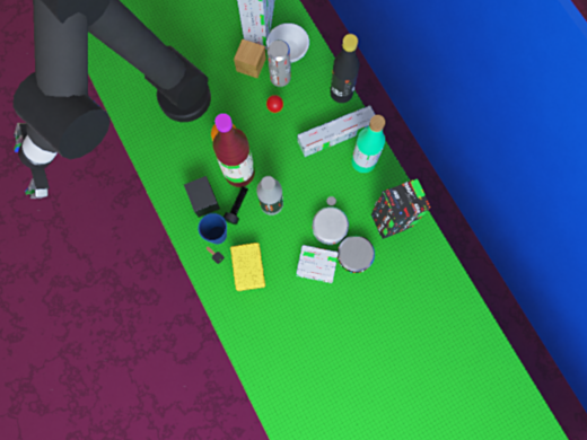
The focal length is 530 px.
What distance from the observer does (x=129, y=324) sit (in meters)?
1.837

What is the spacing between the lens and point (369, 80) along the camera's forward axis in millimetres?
2053

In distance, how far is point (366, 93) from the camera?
2.041 meters

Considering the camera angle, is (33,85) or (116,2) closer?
(33,85)

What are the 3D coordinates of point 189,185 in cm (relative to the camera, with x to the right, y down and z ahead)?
(-24.5, -8.1, 125.5)

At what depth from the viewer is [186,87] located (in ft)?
4.007

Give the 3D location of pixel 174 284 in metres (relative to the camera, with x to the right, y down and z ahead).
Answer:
(-0.419, 0.229, 1.869)

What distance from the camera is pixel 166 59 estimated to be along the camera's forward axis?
111.8 cm

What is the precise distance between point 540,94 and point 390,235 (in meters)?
0.460

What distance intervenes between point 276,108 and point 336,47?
0.880 metres

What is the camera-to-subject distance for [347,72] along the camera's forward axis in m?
1.224

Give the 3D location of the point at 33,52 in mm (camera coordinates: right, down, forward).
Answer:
(-1014, -653, 2094)

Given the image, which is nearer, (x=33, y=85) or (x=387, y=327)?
(x=33, y=85)

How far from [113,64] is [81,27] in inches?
23.52

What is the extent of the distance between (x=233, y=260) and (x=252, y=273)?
5.5 centimetres

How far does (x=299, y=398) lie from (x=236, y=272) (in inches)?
12.58

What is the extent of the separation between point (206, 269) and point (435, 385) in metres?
0.591

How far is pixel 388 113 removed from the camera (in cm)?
202.0

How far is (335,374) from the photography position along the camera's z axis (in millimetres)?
1204

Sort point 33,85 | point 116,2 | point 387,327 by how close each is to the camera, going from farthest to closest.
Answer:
point 387,327 → point 116,2 → point 33,85

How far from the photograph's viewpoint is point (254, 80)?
4.533ft

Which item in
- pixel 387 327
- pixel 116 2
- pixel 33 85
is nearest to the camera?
pixel 33 85
